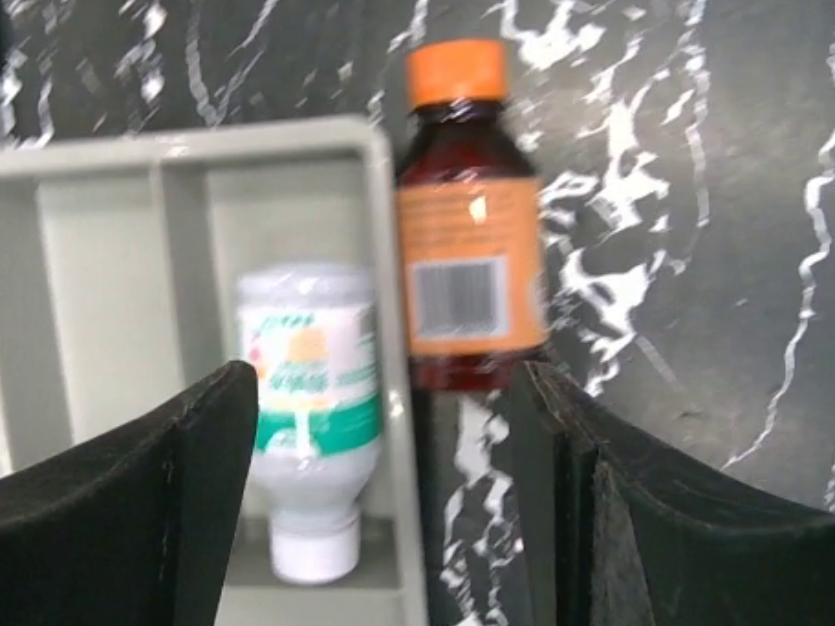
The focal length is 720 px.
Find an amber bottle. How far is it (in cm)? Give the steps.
Pixel: (469, 246)
Endpoints: (461, 40), (477, 388)
Span in pixels = sqrt((477 - 461)^2 + (388 - 40)^2) = 348 px
True span ≈ 9.8 cm
Distance from the camera = focal length * true span / span in pixels = 720 * 9.8 / 348 = 20.3 cm
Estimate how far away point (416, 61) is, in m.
0.205
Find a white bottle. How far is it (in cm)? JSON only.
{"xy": [306, 313], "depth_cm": 20.7}
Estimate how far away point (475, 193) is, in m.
0.198
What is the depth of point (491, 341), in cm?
20.3
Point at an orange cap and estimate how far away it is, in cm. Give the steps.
Pixel: (458, 68)
Endpoints: (409, 76), (504, 67)
Span in pixels = sqrt((504 - 409)^2 + (76 - 67)^2) = 95 px
True span ≈ 2.7 cm
Distance from the camera = focal length * true span / span in pixels = 720 * 2.7 / 95 = 20.5 cm
